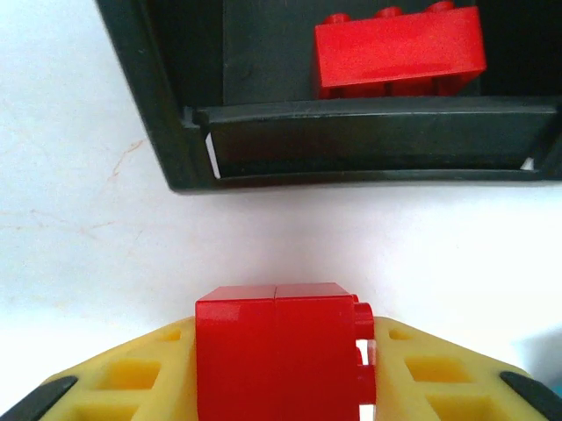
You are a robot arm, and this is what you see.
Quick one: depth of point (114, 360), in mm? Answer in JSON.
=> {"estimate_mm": 69}
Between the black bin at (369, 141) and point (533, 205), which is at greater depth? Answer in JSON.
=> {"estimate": "point (533, 205)"}
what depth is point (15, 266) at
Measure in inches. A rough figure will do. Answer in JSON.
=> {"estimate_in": 5}
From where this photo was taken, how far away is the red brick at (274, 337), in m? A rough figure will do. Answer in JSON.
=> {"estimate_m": 0.08}
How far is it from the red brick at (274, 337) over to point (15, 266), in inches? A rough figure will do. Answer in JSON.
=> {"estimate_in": 5}
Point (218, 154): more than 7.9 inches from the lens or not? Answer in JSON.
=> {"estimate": false}
